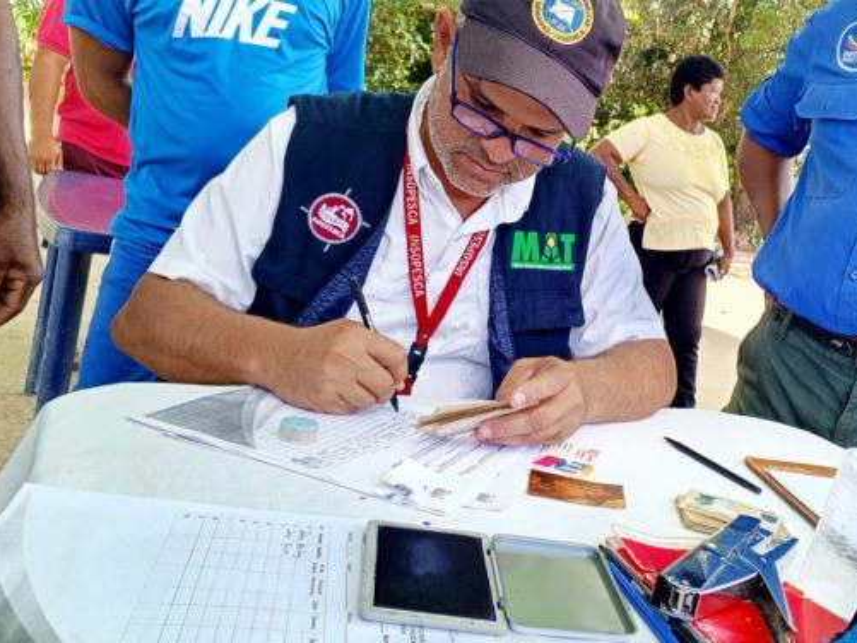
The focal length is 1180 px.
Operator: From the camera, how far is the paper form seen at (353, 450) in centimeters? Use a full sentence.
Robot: The depth of the paper form seen at (353, 450) is 94 centimetres.
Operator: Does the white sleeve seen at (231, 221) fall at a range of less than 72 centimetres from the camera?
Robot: No
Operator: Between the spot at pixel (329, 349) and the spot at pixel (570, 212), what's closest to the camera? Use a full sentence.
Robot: In the comparison between the spot at pixel (329, 349) and the spot at pixel (570, 212), the closer to the camera is the spot at pixel (329, 349).
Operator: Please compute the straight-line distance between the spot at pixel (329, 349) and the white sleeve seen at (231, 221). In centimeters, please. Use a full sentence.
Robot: The distance separating the spot at pixel (329, 349) and the white sleeve seen at (231, 221) is roughly 23 centimetres.
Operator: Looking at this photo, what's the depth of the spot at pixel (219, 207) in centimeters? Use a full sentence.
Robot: The spot at pixel (219, 207) is at a depth of 114 centimetres.
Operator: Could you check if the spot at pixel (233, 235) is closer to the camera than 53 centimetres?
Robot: No
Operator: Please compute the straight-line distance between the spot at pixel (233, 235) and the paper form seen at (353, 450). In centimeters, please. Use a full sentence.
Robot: The Euclidean distance from the spot at pixel (233, 235) to the paper form seen at (353, 450) measures 31 centimetres.
